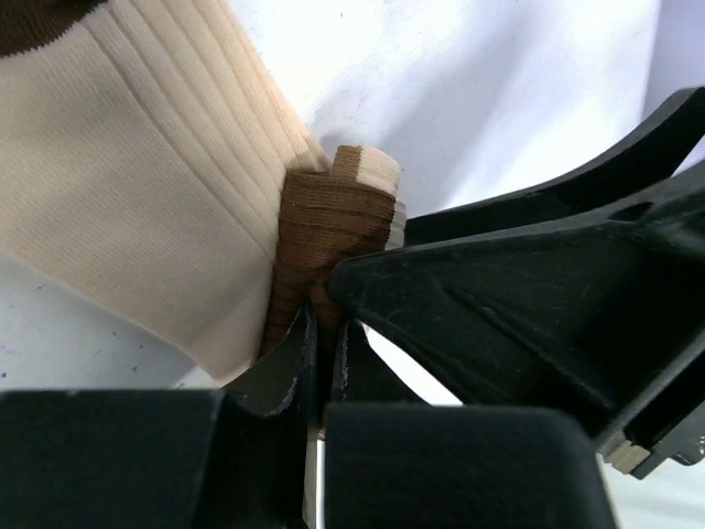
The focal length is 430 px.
**What is the distance between the camera and point <570, 87> in inches?**
Approx. 11.5 in

**Is point <272, 148> at less than 10 in from the camera?**
Yep

**How far from the camera would you say point <132, 108> is in inches?**
Approx. 3.8 in

**distance camera point <392, 294>
In inches, please.**
Approx. 4.7 in

**Distance, point <71, 343> to point <25, 341> in inches?**
Approx. 0.4 in

**distance point <21, 197> and point <132, 108>
In inches, please.**
Approx. 1.2 in

**Work out how far point <21, 197> is from the camera's viewpoint. In inches, please.**
Approx. 3.5 in

